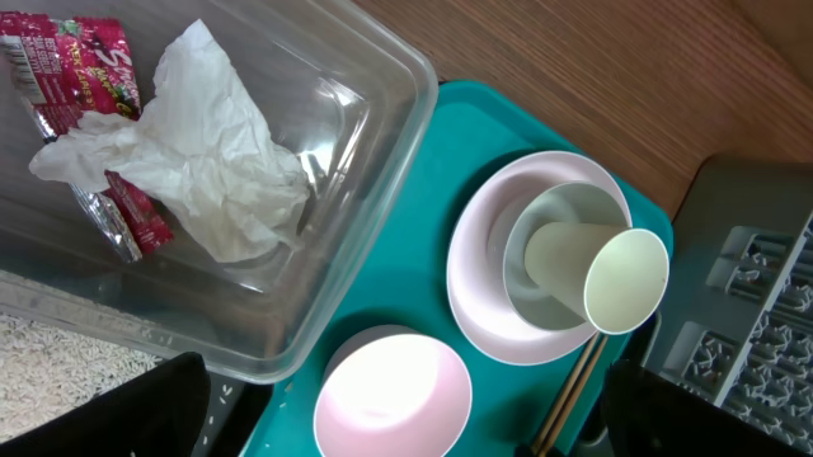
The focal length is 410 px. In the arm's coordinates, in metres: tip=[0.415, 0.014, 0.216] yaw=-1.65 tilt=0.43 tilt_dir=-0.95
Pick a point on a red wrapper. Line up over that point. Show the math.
Red wrapper: at (66, 55)
Spot straight below the gripper: (306, 223)
Gap right in the image: about -0.123 m
Gap up in the image: about 0.101 m
Image right, in the arm's axes = (cos(yaw), sin(yaw)) = (cos(-1.65), sin(-1.65)) = (-0.079, -0.997)
Image up, in the arm's axes = (-sin(yaw), cos(yaw)) = (0.997, -0.079)
Move = gap right * image right + gap up * image up = -0.123 * (-0.079, -0.997) + 0.101 * (0.997, -0.079) = (0.110, 0.115) m
Goal = tip + move = (0.415, 0.014) + (0.110, 0.115) = (0.525, 0.129) m
Distance to move = sqrt(0.110^2 + 0.115^2) = 0.159 m
Lined up already (within 0.02 m)? 0.159 >= 0.02, so no
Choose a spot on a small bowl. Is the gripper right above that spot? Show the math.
Small bowl: at (394, 404)
Spot straight below the gripper: (306, 223)
Gap right in the image: about 0.065 m
Gap up in the image: about -0.152 m
Image right, in the arm's axes = (cos(yaw), sin(yaw)) = (cos(-1.65), sin(-1.65)) = (-0.079, -0.997)
Image up, in the arm's axes = (-sin(yaw), cos(yaw)) = (0.997, -0.079)
Move = gap right * image right + gap up * image up = 0.065 * (-0.079, -0.997) + (-0.152) * (0.997, -0.079) = (-0.157, -0.053) m
Goal = tip + move = (0.415, 0.014) + (-0.157, -0.053) = (0.258, -0.039) m
Distance to move = sqrt((-0.157)^2 + (-0.053)^2) = 0.166 m
Lined up (within 0.02 m)? 0.166 >= 0.02, so no
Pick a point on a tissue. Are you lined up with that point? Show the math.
Tissue: at (196, 152)
Spot straight below the gripper: (306, 223)
Gap right in the image: about -0.064 m
Gap up in the image: about 0.050 m
Image right, in the arm's axes = (cos(yaw), sin(yaw)) = (cos(-1.65), sin(-1.65)) = (-0.079, -0.997)
Image up, in the arm's axes = (-sin(yaw), cos(yaw)) = (0.997, -0.079)
Move = gap right * image right + gap up * image up = -0.064 * (-0.079, -0.997) + 0.050 * (0.997, -0.079) = (0.055, 0.060) m
Goal = tip + move = (0.415, 0.014) + (0.055, 0.060) = (0.470, 0.074) m
Distance to move = sqrt(0.055^2 + 0.060^2) = 0.081 m
Lined up (within 0.02 m)? 0.081 >= 0.02, so no
